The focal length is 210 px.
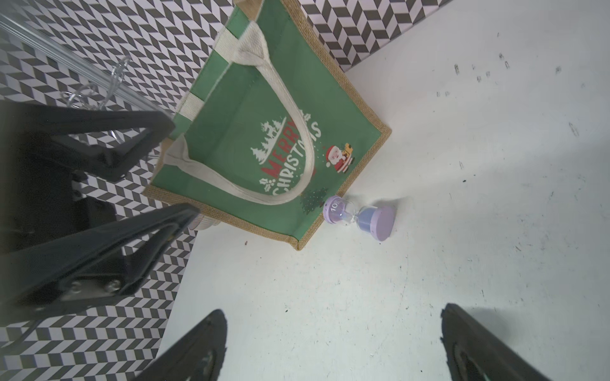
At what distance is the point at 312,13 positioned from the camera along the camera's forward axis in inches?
17.43

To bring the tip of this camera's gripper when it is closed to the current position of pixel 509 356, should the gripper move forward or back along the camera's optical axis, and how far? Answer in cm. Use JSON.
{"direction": "back", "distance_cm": 3.5}

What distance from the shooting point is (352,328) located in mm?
271

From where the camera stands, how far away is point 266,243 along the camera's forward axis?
457 millimetres

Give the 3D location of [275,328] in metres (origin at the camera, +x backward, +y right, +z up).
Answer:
(-0.352, -0.068, -0.202)

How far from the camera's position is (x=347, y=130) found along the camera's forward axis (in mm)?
332

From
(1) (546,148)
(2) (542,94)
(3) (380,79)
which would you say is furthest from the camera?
(3) (380,79)

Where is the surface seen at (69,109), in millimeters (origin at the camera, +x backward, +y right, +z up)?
(-130, -152, 50)

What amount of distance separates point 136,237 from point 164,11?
59.8 centimetres

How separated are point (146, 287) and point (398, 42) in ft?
2.999

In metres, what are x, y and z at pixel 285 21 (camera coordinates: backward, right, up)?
(-0.223, -0.033, 0.173)

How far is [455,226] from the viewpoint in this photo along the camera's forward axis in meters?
0.246

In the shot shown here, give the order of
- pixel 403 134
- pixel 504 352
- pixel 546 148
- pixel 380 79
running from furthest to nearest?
1. pixel 380 79
2. pixel 403 134
3. pixel 546 148
4. pixel 504 352

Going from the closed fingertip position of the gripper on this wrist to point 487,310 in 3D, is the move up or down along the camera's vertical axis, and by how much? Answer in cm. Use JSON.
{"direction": "down", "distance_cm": 4.9}

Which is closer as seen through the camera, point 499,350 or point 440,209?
point 499,350

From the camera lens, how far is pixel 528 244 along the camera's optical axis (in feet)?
0.663

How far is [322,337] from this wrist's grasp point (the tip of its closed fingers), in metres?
0.236

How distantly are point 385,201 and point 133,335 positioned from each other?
80.0cm

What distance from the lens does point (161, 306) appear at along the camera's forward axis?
0.680 m

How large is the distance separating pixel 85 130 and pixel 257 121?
143mm

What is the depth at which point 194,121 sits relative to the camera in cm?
21.1

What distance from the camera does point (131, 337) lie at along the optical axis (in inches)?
24.22

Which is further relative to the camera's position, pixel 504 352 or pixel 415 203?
pixel 415 203

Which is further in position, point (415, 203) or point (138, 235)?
point (415, 203)

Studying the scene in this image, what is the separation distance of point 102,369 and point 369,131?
871mm

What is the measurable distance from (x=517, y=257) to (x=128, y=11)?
833 millimetres

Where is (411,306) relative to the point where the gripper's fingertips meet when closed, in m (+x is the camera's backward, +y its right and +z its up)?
(-0.146, 0.102, -0.063)
